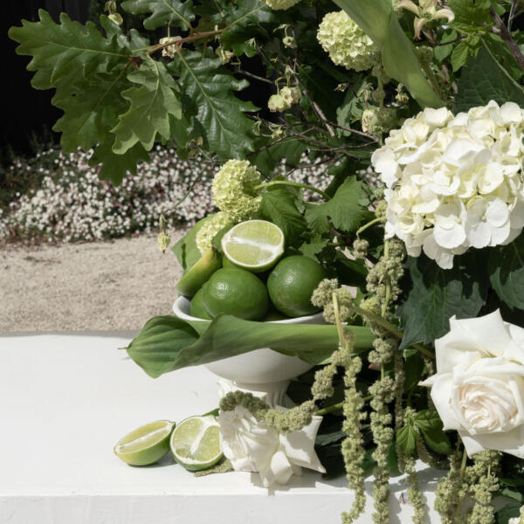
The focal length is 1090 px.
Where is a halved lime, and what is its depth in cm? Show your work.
Pixel: (253, 244)
Opposite edges: (222, 246), (283, 243)
Size in pixels = sqrt((283 - 222)**2 + (246 - 243)**2) = 61 px
Physical size ~ 6.0 cm
Depth = focal length * physical size / size in pixels = 1090 * 6.0 / 61 = 107.2 cm
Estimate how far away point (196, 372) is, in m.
1.34
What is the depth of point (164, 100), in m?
1.09
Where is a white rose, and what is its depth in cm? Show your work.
Pixel: (267, 446)
Opposite edges: (220, 433), (323, 466)
Size in pixels = sqrt((323 - 220)**2 + (466 - 433)**2) = 108 px
Physical size ~ 10.0 cm
Depth = focal length * physical size / size in pixels = 1090 * 10.0 / 108 = 100.9 cm
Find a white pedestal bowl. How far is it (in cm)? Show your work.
Pixel: (257, 361)
Opposite edges: (175, 313), (304, 372)
Size in pixels = sqrt((304 - 175)**2 + (372 - 313)**2) = 142 px
Physical size ~ 13.7 cm
Depth = focal length * physical size / size in pixels = 1090 * 13.7 / 142 = 105.2 cm
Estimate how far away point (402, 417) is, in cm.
98.5
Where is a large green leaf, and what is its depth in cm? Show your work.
Pixel: (230, 341)
Opposite edges: (127, 346), (372, 335)
Size in pixels = sqrt((372 - 127)**2 + (346 - 335)**2) = 245 px
Physical size ~ 21.6 cm
Depth = focal length * physical size / size in pixels = 1090 * 21.6 / 245 = 96.1 cm
